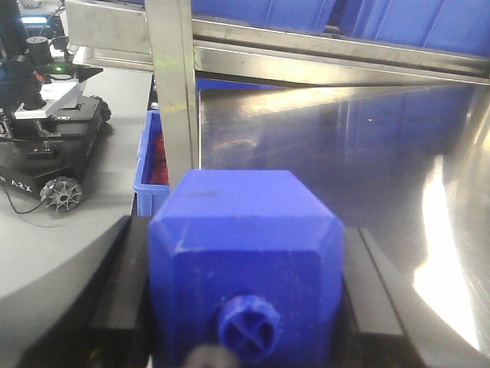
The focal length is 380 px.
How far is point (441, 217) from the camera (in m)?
0.419
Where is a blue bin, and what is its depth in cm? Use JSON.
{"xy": [246, 245], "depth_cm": 7.3}
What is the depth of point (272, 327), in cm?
7.5
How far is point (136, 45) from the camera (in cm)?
61.0
